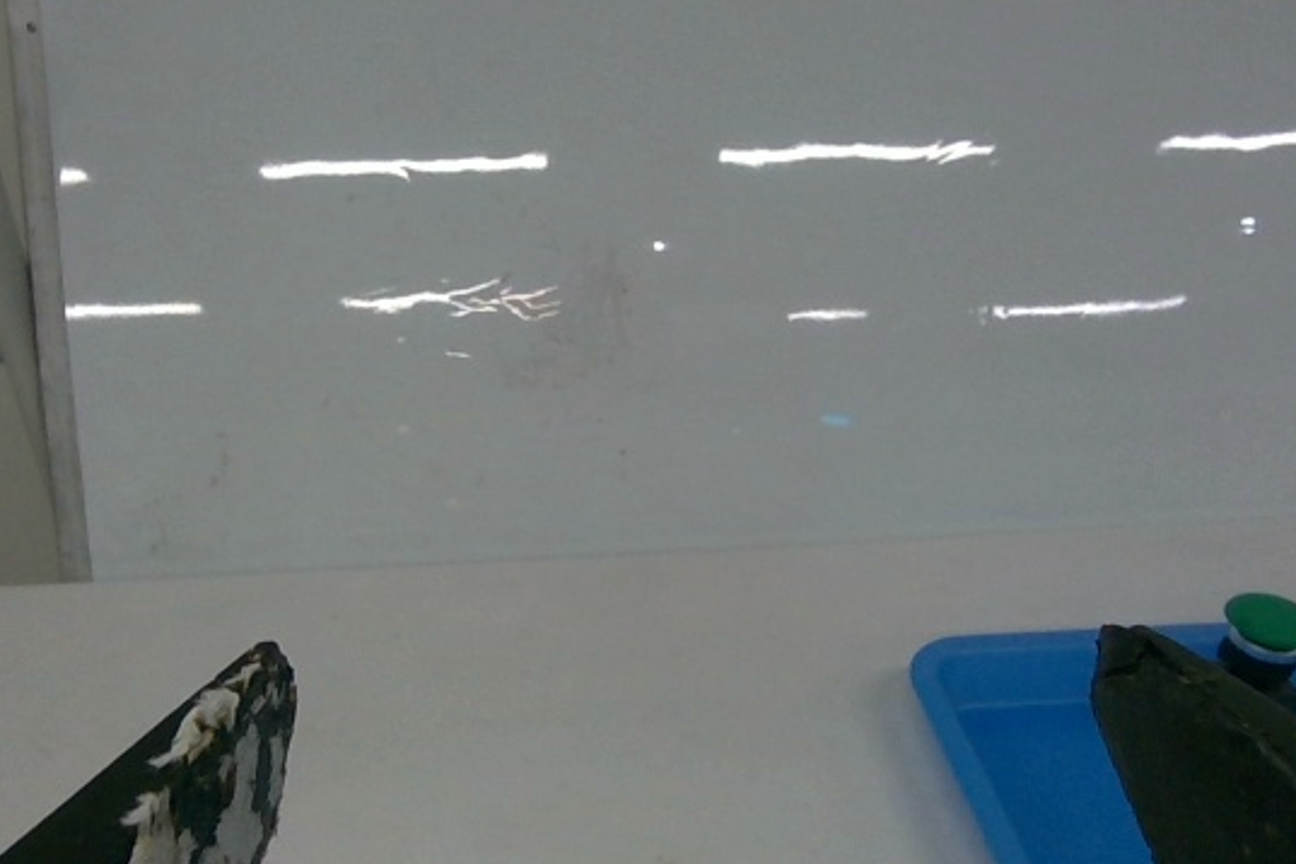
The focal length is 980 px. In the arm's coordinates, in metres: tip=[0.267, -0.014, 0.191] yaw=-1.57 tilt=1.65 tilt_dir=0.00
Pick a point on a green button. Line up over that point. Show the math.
Green button: pixel (1273, 628)
Spot straight below the gripper: below the image
Error right in the image ≈ 0.278 m
Error up in the image ≈ 0.277 m
Image right, in the arm's axes = (cos(yaw), sin(yaw)) = (cos(-1.57), sin(-1.57)) = (0.001, -1.000)
Image up, in the arm's axes = (-sin(yaw), cos(yaw)) = (1.000, 0.001)
Move = error right · image right + error up · image up = 0.278 · (0.001, -1.000) + 0.277 · (1.000, 0.001) = (0.277, -0.278) m
Target = tip + move = (0.267, -0.014) + (0.277, -0.278) = (0.544, -0.292) m
Length of the move = √(0.277² + (-0.278)²) = 0.392 m
Lined up to begin with (within 0.02 m)? 0.392 ≥ 0.02, so no
